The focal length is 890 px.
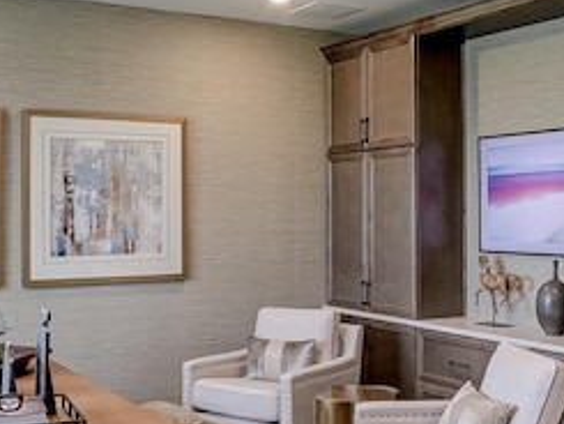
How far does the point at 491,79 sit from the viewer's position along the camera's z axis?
5.15m

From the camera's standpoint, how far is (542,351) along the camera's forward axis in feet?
13.8

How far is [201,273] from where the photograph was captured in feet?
18.7

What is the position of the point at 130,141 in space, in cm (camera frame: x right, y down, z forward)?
(-90, -42, 549)

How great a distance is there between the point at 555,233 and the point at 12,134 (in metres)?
3.08

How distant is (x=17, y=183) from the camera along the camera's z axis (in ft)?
17.2

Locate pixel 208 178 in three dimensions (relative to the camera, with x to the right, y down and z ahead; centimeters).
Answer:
(-46, -21, 574)

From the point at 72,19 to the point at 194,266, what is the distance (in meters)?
1.65

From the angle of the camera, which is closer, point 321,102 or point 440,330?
point 440,330

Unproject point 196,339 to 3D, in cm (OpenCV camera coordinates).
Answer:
(-52, 80, 569)

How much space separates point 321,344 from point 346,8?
2.06 meters

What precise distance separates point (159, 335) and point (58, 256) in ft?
2.55

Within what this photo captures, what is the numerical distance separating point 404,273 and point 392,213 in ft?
1.23

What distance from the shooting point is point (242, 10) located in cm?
559

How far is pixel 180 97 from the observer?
566cm

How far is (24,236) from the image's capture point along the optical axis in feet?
17.2

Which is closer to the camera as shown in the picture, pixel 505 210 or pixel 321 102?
pixel 505 210

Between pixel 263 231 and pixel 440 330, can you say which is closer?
pixel 440 330

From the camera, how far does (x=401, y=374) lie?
523 centimetres

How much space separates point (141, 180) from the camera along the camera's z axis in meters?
5.52

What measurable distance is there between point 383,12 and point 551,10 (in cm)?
135
